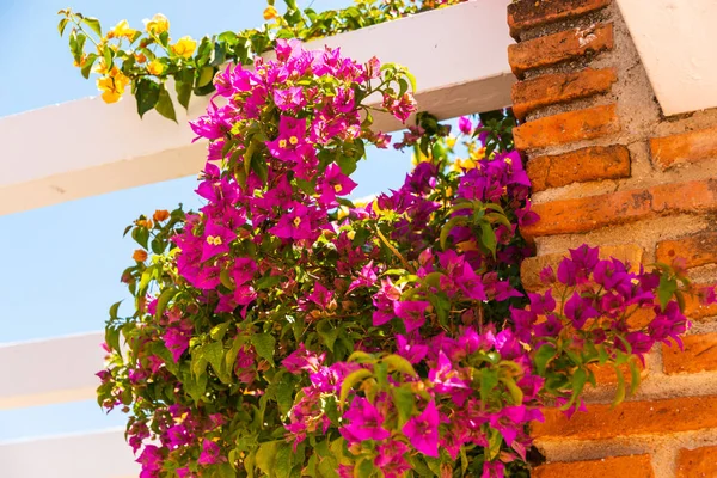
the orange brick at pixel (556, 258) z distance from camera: 1.281 m
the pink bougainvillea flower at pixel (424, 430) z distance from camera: 1.042 m
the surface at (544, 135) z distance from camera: 1.314 m
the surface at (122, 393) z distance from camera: 1.588 m
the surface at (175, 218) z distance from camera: 1.614 m
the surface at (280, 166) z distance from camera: 1.342 m
